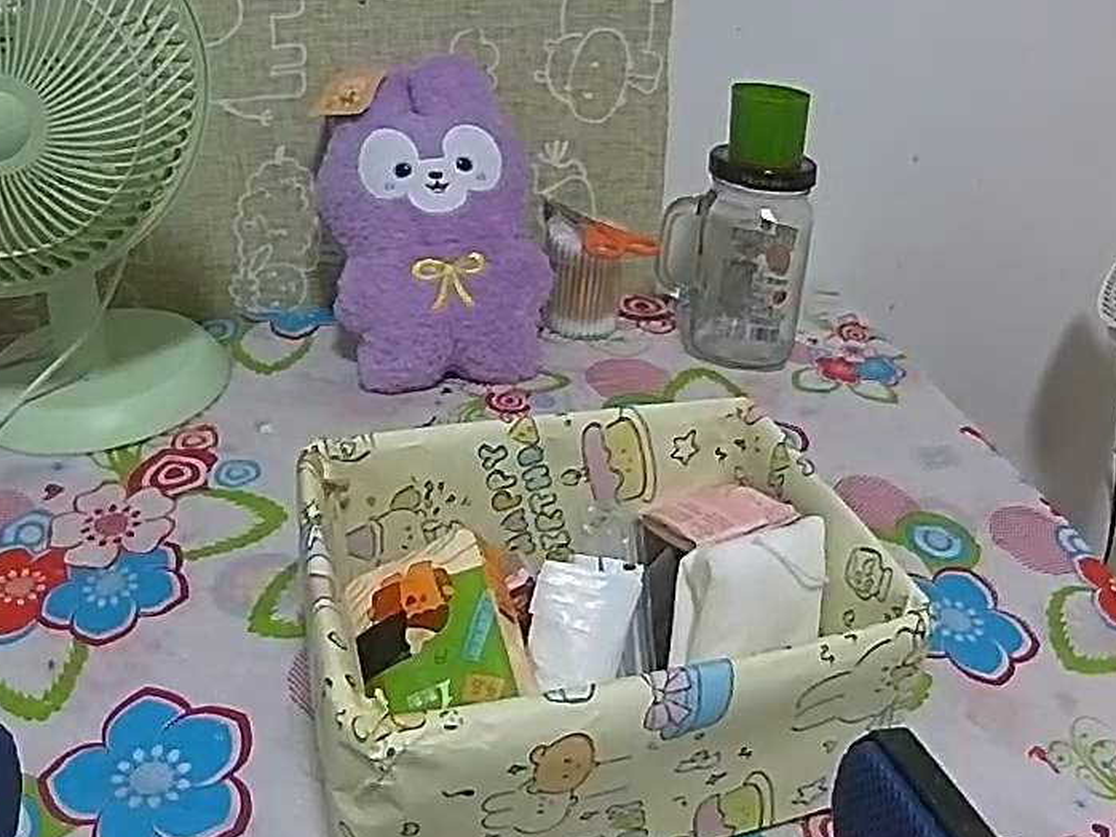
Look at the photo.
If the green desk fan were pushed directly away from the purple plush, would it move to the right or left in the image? left
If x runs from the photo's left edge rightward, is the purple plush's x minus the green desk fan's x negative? no
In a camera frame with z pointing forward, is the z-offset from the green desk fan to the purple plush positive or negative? positive
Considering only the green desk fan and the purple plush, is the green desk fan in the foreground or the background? the foreground
